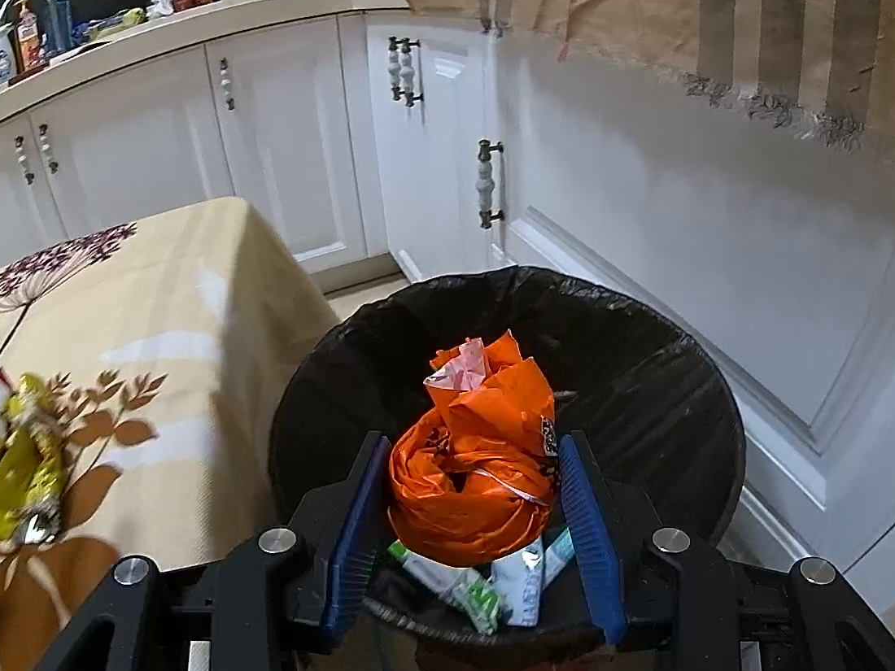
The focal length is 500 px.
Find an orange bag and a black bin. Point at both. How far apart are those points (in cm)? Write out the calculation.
Orange bag: pixel (486, 429), depth ≈ 11.5 cm
Black bin: pixel (658, 415), depth ≈ 30.7 cm
Gap across the image ≈ 12.1 cm
Depth gap = 30.7 − 11.5 = 19.2 cm
Distance = √(gap across the image² + depth gap²) = √(12.1² + 19.2²) = 22.7 cm
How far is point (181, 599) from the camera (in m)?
0.063
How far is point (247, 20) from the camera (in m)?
0.816
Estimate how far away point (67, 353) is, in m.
0.208
